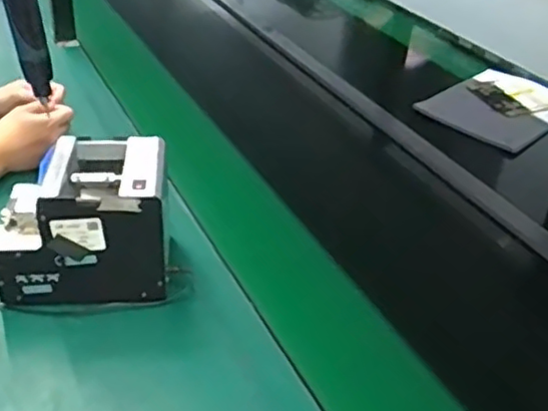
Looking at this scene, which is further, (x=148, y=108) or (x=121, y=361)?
(x=148, y=108)

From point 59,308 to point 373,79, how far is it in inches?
74.82

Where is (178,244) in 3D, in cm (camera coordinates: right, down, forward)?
(-12.4, 5.0, 83.8)

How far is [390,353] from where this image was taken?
1.470m

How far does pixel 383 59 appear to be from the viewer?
7.983 ft

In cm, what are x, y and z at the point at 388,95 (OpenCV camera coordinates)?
(41.3, -39.7, 233.3)

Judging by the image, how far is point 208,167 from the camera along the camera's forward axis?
63.64 inches

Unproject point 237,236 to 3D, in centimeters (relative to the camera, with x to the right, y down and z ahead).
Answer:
(-9.3, 7.8, 165.7)

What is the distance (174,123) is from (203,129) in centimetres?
7.4

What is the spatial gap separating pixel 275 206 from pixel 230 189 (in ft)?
0.391

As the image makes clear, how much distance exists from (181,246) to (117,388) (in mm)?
230

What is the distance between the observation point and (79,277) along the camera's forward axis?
2.339 feet

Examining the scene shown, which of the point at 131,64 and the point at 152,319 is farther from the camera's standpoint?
the point at 131,64

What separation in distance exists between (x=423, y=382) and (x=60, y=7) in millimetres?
1153

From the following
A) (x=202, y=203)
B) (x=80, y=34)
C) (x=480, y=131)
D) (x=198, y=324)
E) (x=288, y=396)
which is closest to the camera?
(x=288, y=396)

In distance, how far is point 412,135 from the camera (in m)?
1.755

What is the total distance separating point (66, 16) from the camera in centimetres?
143.3

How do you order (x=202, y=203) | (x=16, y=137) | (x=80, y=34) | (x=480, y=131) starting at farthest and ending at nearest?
1. (x=202, y=203)
2. (x=80, y=34)
3. (x=480, y=131)
4. (x=16, y=137)

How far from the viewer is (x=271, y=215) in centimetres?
162.1

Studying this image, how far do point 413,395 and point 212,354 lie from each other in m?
0.875

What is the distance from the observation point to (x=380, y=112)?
1.841 metres

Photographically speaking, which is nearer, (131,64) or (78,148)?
(78,148)

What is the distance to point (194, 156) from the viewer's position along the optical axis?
1608 millimetres
